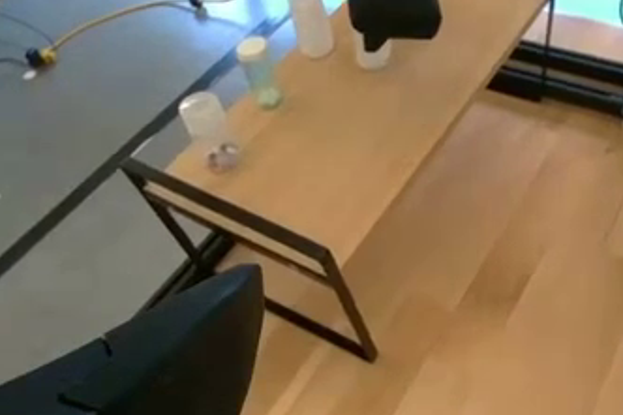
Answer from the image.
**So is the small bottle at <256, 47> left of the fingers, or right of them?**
Left.

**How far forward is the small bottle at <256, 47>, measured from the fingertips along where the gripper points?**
About 0.426 m.

